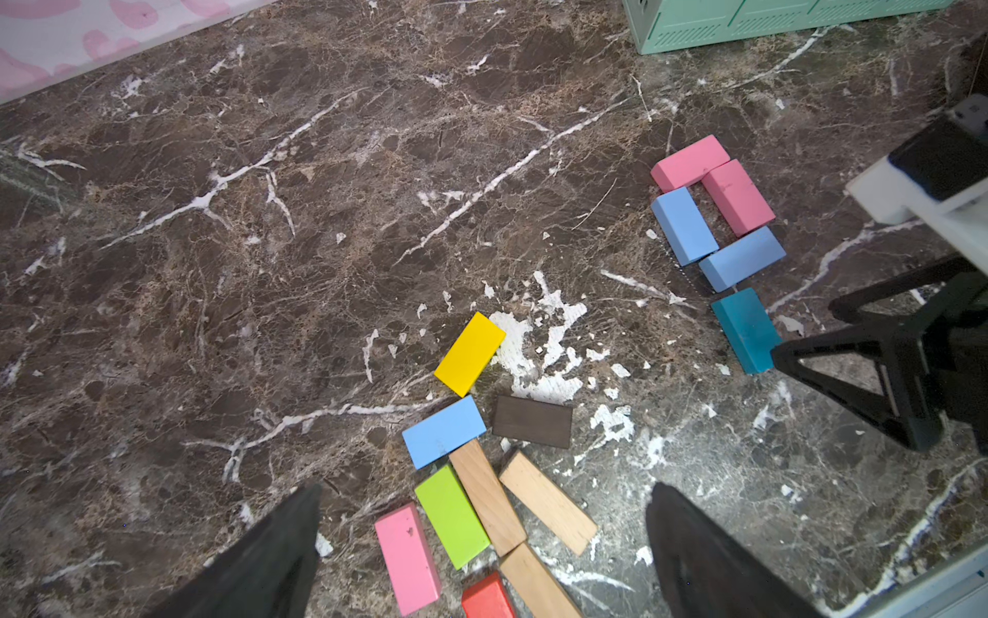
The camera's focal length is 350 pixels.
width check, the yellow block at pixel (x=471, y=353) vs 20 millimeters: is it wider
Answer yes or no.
Yes.
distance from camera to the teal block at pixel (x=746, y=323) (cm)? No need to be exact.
28 centimeters.
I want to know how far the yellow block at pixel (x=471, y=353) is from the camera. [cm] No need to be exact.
28 centimeters.
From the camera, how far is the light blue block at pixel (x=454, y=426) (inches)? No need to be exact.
11 inches.
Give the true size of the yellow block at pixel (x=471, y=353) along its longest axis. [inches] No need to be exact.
2 inches.
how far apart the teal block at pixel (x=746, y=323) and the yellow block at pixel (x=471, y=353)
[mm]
225 millimeters.
